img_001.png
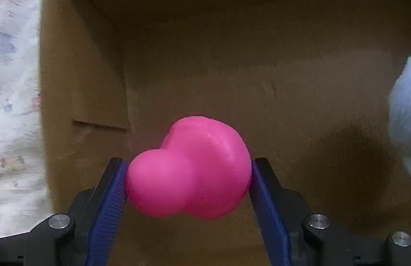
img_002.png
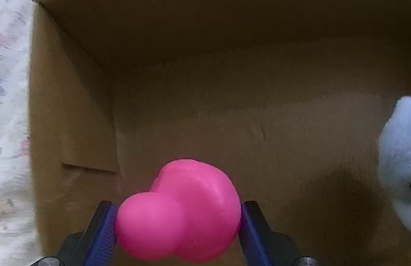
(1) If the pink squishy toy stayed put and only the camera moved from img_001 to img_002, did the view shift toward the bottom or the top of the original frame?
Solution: the top
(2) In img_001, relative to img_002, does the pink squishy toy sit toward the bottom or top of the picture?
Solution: top
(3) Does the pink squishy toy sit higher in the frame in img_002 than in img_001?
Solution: no
